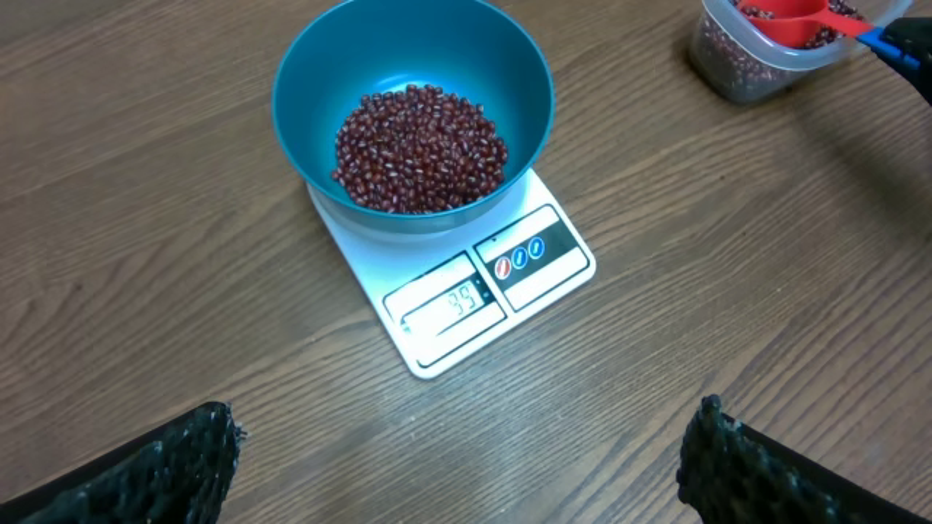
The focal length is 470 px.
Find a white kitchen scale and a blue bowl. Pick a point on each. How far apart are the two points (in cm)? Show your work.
White kitchen scale: pixel (457, 283), depth ≈ 32.8 cm
Blue bowl: pixel (380, 44), depth ≈ 33.4 cm
Offset in the image plane ≈ 17.7 cm
Depth offset = 33.4 − 32.8 = 0.6 cm
Distance = √(offset in the image plane² + depth offset²) = √(17.7² + 0.6²) = 17.7 cm
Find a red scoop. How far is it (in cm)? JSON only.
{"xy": [788, 31], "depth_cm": 36.6}
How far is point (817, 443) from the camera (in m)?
0.32
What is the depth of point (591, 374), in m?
0.33
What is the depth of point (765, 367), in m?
0.34
